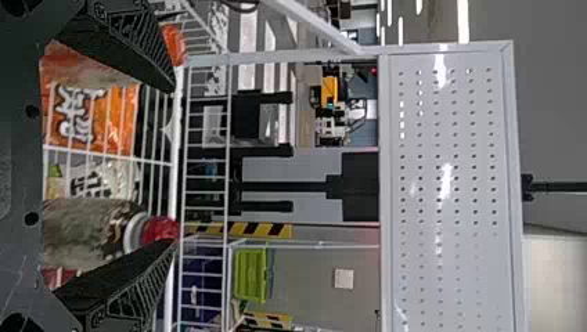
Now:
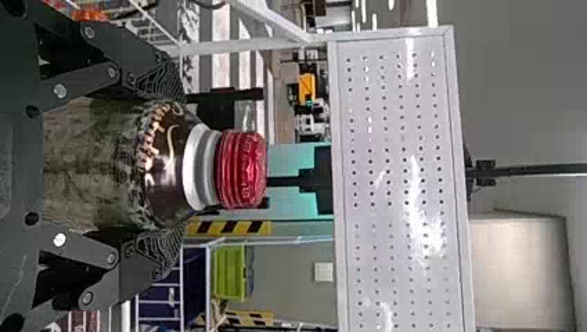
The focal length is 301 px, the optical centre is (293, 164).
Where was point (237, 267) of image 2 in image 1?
[258, 269]
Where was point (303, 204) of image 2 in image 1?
[329, 209]
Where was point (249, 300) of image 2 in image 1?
[269, 302]
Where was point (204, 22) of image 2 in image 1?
[233, 25]
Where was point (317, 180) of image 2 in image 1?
[344, 187]
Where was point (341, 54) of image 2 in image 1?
[393, 68]
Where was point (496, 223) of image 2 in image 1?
[527, 239]
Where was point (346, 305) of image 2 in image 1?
[390, 323]
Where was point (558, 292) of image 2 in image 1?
out of view
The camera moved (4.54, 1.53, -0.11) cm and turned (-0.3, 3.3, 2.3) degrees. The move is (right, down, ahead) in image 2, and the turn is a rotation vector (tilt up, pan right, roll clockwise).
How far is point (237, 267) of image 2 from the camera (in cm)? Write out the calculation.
In image 1: (258, 269)
Lens distortion: small
Without the rotation = (258, 269) rotated by (0.3, -3.3, -2.3) degrees = (245, 270)
Parallax in x = 245 - 237 = 8 px, too small to triangulate
Depth ≈ 177.9 cm
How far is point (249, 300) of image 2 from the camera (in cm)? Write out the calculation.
In image 1: (269, 302)
Lens distortion: small
Without the rotation = (269, 302) rotated by (0.3, -3.3, -2.3) degrees = (257, 302)
Parallax in x = 257 - 249 = 8 px, too small to triangulate
Depth ≈ 210.8 cm
